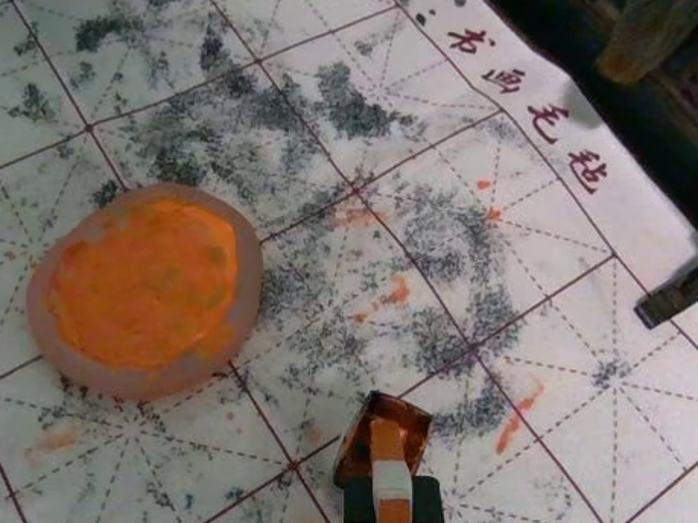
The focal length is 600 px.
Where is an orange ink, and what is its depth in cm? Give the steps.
Pixel: (142, 295)
Endpoints: (52, 314), (236, 260)
Size in pixels = sqrt((236 - 52)^2 + (314 - 260)^2) = 192 px
True size: about 8.0 cm
Distance = focal length * true size / size in pixels = 600 * 8.0 / 192 = 25.0 cm
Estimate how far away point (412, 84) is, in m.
0.342
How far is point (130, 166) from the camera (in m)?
0.300
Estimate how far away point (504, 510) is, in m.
0.257
